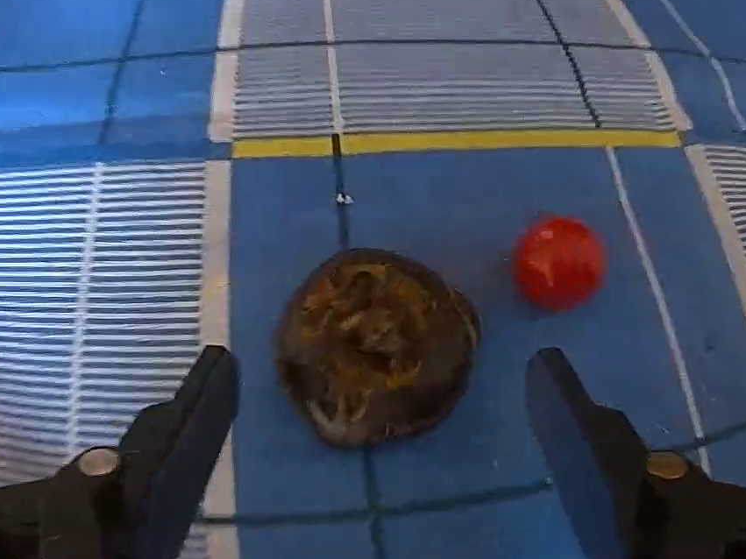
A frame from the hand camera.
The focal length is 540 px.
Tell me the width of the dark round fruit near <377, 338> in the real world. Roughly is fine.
2in.
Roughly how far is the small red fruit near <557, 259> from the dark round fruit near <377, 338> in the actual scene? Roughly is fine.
2in.
